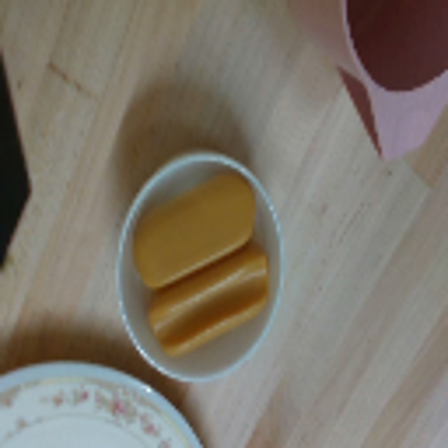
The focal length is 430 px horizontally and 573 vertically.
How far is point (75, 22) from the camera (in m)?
0.265
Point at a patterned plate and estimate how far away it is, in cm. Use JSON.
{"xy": [47, 404], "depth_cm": 32.6}
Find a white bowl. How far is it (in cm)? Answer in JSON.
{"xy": [218, 358], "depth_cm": 29.3}
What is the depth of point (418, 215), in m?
0.331
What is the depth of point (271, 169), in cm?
30.7
